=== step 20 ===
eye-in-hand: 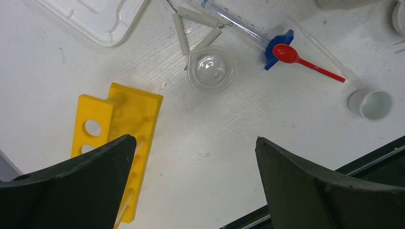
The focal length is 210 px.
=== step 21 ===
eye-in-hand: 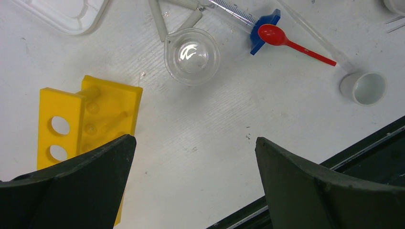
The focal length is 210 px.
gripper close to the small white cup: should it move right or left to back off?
Left

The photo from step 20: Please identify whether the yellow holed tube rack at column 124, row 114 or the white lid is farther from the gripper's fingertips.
The white lid

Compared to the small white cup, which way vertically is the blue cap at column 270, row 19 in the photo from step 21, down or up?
Up

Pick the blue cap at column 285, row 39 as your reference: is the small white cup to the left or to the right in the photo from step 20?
Right

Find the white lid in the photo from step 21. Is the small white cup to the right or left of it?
Right

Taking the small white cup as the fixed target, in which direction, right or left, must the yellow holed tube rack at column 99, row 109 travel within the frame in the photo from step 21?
Right

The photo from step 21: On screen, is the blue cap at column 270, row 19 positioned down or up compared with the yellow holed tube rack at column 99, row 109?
Up

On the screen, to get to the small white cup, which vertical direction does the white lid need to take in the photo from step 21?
Down

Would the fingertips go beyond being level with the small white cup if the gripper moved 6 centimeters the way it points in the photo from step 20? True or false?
False

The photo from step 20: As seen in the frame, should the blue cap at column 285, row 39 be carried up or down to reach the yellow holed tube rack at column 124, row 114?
Down

